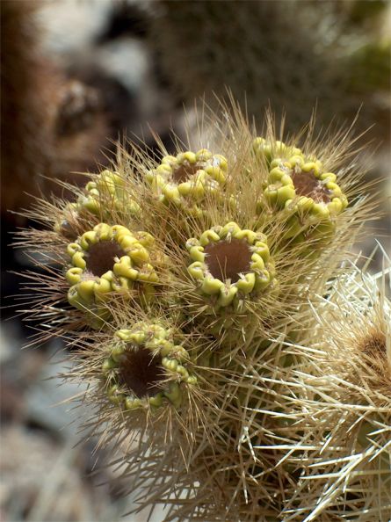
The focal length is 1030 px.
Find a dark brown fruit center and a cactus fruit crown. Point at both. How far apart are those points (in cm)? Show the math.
Dark brown fruit center: pixel (141, 373), depth ≈ 23.2 cm
Cactus fruit crown: pixel (146, 367), depth ≈ 23.1 cm
Gap in the image plane ≈ 0.2 cm
Depth gap = 23.2 − 23.1 = 0.1 cm
Straight-line distance = √(gap in the image plane² + depth gap²) = √(0.2² + 0.1²) = 0.2 cm
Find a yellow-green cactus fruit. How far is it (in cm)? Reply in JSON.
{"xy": [109, 265], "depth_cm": 24.1}
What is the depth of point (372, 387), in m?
0.237
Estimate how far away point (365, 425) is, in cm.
23.7
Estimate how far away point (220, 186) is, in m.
0.244
